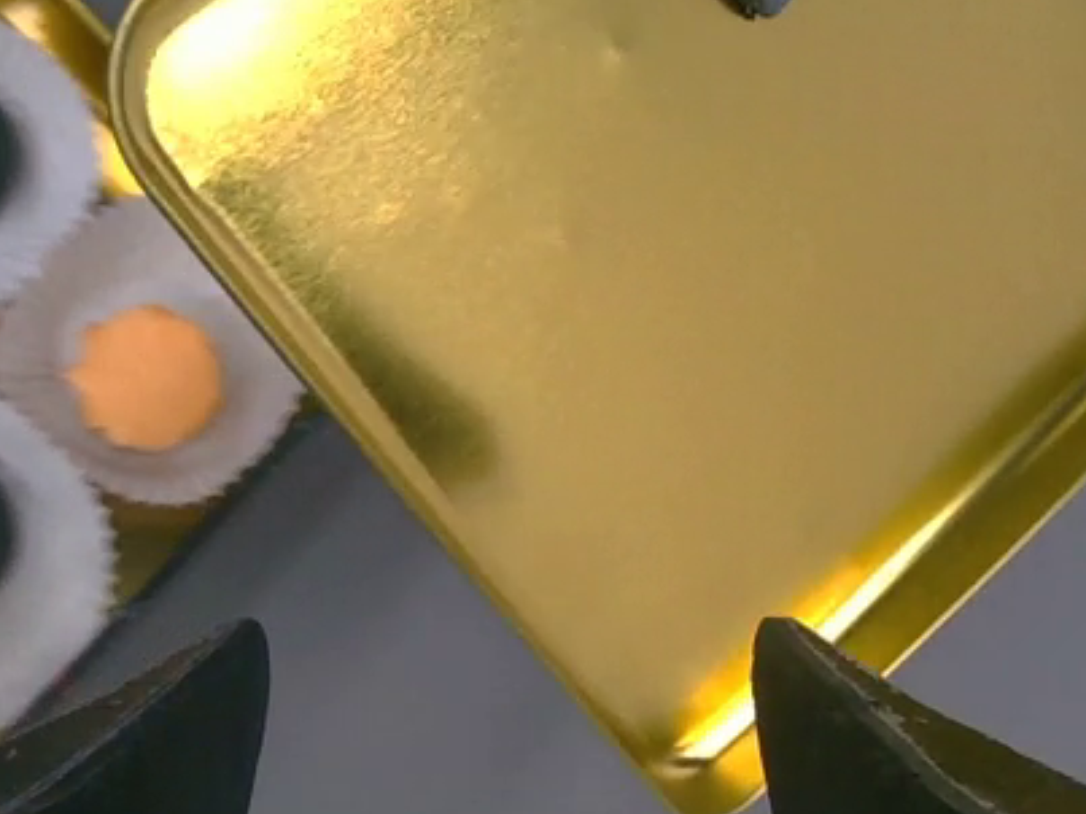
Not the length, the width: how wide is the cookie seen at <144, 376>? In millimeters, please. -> 39 mm
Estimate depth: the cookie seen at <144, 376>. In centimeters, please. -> 30 cm
